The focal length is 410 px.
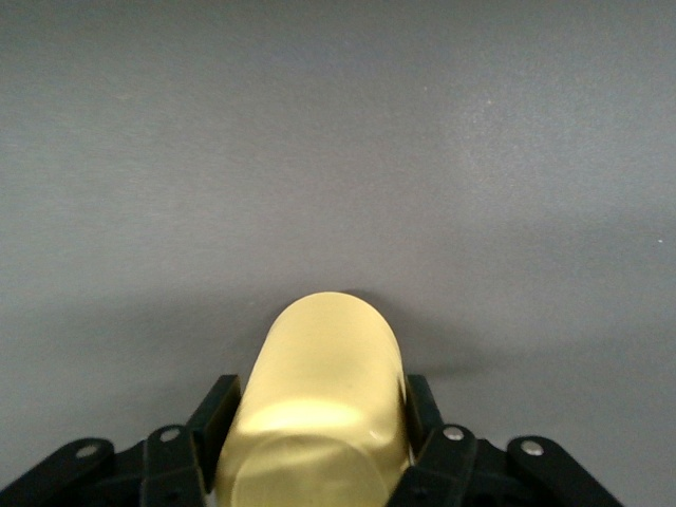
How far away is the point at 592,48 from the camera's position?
0.626 ft

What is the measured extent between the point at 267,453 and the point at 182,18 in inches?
7.58

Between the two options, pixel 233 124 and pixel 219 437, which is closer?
pixel 219 437

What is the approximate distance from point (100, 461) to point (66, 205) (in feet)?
0.481

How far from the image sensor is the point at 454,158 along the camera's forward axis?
0.197 metres

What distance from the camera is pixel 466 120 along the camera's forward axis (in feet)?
0.641

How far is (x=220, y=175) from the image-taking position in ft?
0.655

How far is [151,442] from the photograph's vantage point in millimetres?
111

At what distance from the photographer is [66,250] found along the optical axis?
0.672 ft

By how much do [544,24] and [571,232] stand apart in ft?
0.326

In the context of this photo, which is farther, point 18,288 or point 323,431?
point 18,288

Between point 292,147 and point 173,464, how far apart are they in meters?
0.144

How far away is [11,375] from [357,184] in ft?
0.677

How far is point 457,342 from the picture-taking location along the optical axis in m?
0.208

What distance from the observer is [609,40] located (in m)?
0.190

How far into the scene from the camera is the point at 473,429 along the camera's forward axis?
21.3 cm

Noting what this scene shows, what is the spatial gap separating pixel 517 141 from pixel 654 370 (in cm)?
13.8

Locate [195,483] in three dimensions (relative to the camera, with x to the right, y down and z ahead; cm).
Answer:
(-3.1, 5.0, 8.8)

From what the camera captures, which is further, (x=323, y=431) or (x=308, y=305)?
(x=308, y=305)

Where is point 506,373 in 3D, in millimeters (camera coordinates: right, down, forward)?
(85, 61, 209)

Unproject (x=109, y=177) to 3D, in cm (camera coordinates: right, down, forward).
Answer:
(-11.4, -3.8, 20.0)
